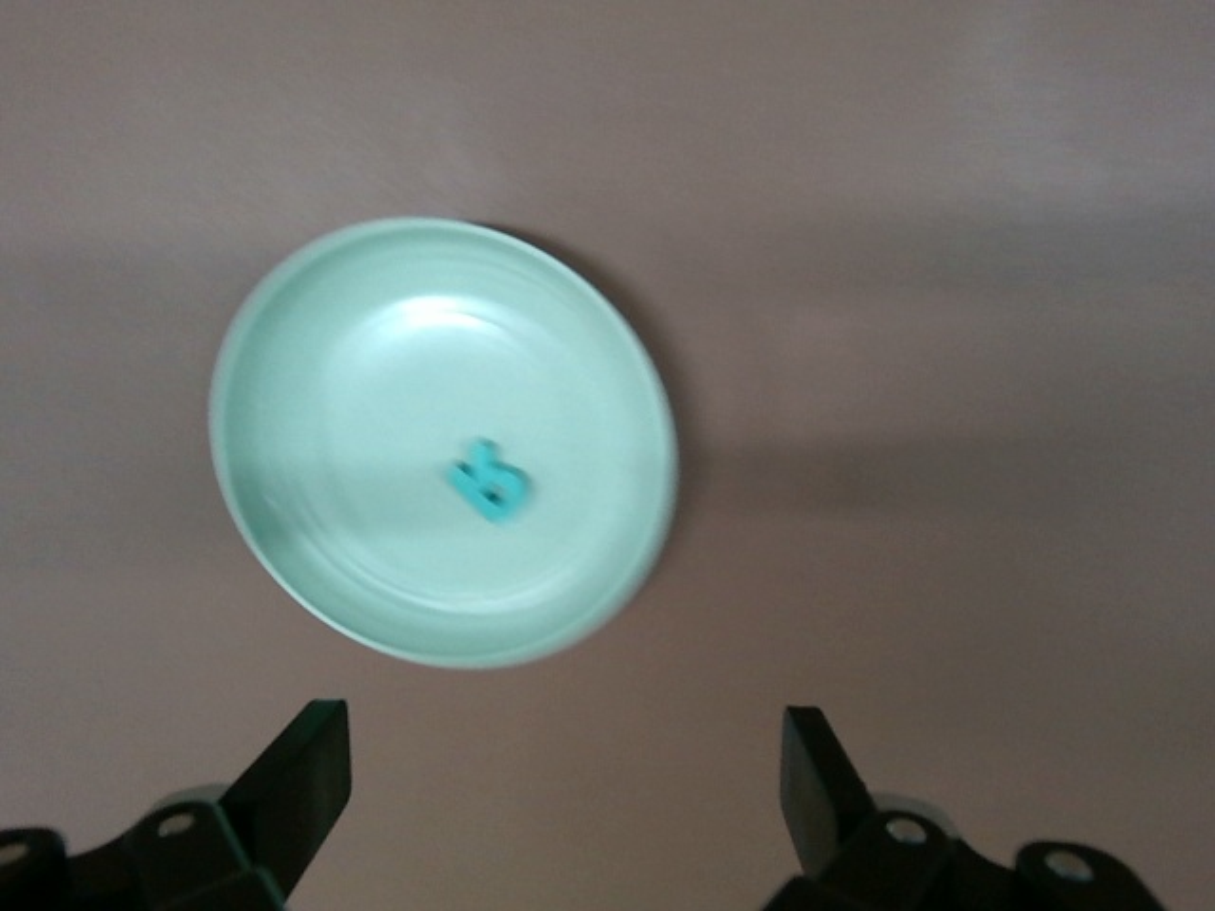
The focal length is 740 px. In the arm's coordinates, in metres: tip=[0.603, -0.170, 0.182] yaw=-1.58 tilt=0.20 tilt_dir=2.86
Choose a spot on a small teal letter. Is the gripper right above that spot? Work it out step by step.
Small teal letter: at (490, 483)
Going straight down, the gripper lands at: (610, 496)
Error right in the picture: about -0.053 m
Error up in the picture: about 0.008 m
Picture right, in the arm's axes = (cos(yaw), sin(yaw)) = (cos(-1.58), sin(-1.58)) = (-0.009, -1.000)
Picture up, in the arm's axes = (-sin(yaw), cos(yaw)) = (1.000, -0.009)
Move = error right * picture right + error up * picture up = -0.053 * (-0.009, -1.000) + 0.008 * (1.000, -0.009) = (0.008, 0.053) m
Goal = tip + move = (0.603, -0.170) + (0.008, 0.053) = (0.611, -0.117) m
Distance to move = sqrt(0.008^2 + 0.053^2) = 0.054 m
Lined up (within 0.02 m)? 0.054 >= 0.02, so no
